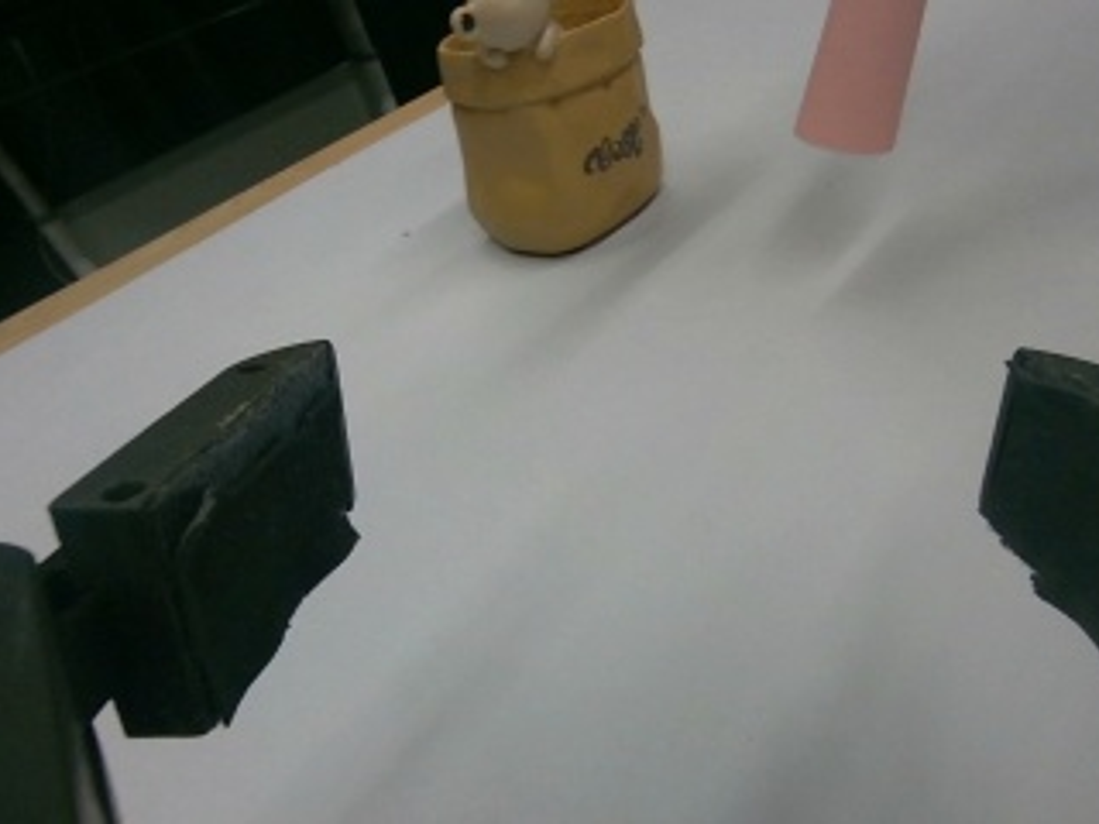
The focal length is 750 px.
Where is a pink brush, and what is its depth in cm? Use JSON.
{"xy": [850, 115], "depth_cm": 22.5}
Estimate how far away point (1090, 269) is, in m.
0.229
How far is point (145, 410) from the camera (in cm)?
27.9
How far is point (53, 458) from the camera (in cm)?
26.8
